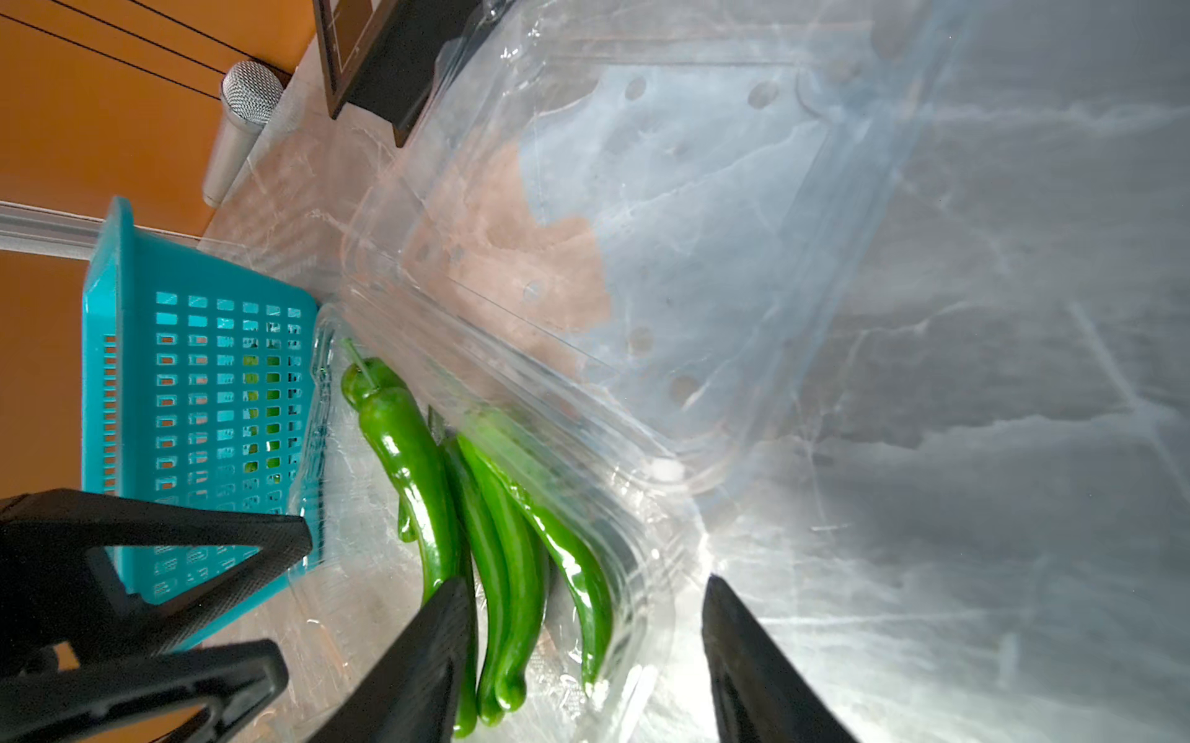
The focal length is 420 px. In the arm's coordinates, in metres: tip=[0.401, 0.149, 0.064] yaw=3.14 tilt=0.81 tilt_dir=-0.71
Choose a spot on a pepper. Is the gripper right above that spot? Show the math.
Pepper: at (527, 561)
Spot straight below the gripper: (685, 534)
Gap right in the image ≈ -0.051 m
Gap up in the image ≈ -0.015 m
Image right, in the arm's axes = (cos(yaw), sin(yaw)) = (cos(3.14), sin(3.14)) = (-1.000, 0.002)
Image up, in the arm's axes = (-sin(yaw), cos(yaw)) = (-0.002, -1.000)
Move = gap right × image right + gap up × image up = -0.051 × (-1.000, 0.002) + (-0.015) × (-0.002, -1.000) = (0.051, 0.015) m
New position = tip + move = (0.401, 0.149) + (0.051, 0.015) = (0.452, 0.164) m
Distance to move = √(0.051² + 0.015²) = 0.053 m
Lined up (within 0.02 m)? 0.053 ≥ 0.02, so no
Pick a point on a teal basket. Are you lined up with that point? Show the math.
Teal basket: at (196, 331)
Spot straight below the gripper: (685, 534)
Gap right in the image ≈ -0.274 m
Gap up in the image ≈ 0.071 m
Image right, in the arm's axes = (cos(yaw), sin(yaw)) = (cos(3.14), sin(3.14)) = (-1.000, 0.002)
Image up, in the arm's axes = (-sin(yaw), cos(yaw)) = (-0.002, -1.000)
Move = gap right × image right + gap up × image up = -0.274 × (-1.000, 0.002) + 0.071 × (-0.002, -1.000) = (0.274, -0.072) m
New position = tip + move = (0.401, 0.149) + (0.274, -0.072) = (0.675, 0.077) m
Distance to move = √(0.274² + (-0.072)²) = 0.283 m
Lined up (within 0.02 m)? 0.283 ≥ 0.02, so no
